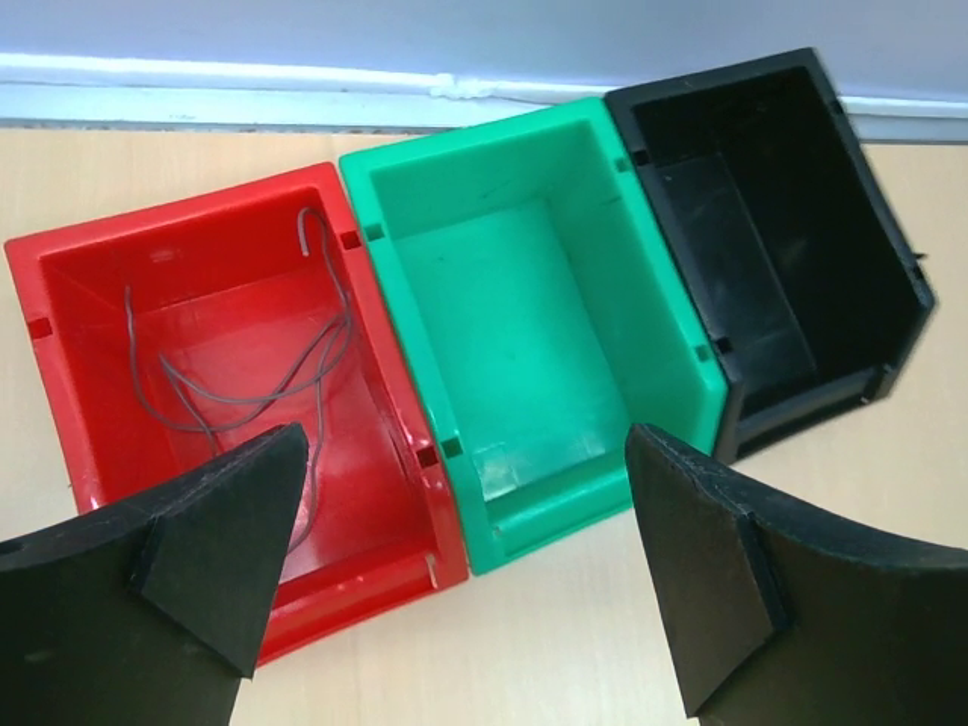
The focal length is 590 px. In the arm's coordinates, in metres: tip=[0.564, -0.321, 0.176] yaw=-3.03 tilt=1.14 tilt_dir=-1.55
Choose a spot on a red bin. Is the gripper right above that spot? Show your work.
Red bin: pixel (91, 303)
Spot straight below the gripper: (433, 463)
Gap right in the image: about -0.138 m
Gap up in the image: about 0.066 m
Image right, in the arm's axes = (cos(yaw), sin(yaw)) = (cos(-3.03), sin(-3.03)) = (-0.994, -0.111)
Image up, in the arm's axes = (-sin(yaw), cos(yaw)) = (0.111, -0.994)
Move = gap right * image right + gap up * image up = -0.138 * (-0.994, -0.111) + 0.066 * (0.111, -0.994) = (0.144, -0.050) m
Target = tip + move = (0.564, -0.321) + (0.144, -0.050) = (0.708, -0.371) m
Length of the move = sqrt(0.144^2 + (-0.050)^2) = 0.152 m
Lined up (within 0.02 m)? 0.152 >= 0.02, so no
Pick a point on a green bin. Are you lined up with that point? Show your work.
Green bin: pixel (499, 303)
Spot straight below the gripper: (433, 463)
Gap right in the image: about 0.041 m
Gap up in the image: about 0.090 m
Image right, in the arm's axes = (cos(yaw), sin(yaw)) = (cos(-3.03), sin(-3.03)) = (-0.994, -0.111)
Image up, in the arm's axes = (-sin(yaw), cos(yaw)) = (0.111, -0.994)
Move = gap right * image right + gap up * image up = 0.041 * (-0.994, -0.111) + 0.090 * (0.111, -0.994) = (-0.031, -0.094) m
Target = tip + move = (0.564, -0.321) + (-0.031, -0.094) = (0.533, -0.415) m
Length of the move = sqrt((-0.031)^2 + (-0.094)^2) = 0.099 m
Lined up (within 0.02 m)? 0.099 >= 0.02, so no
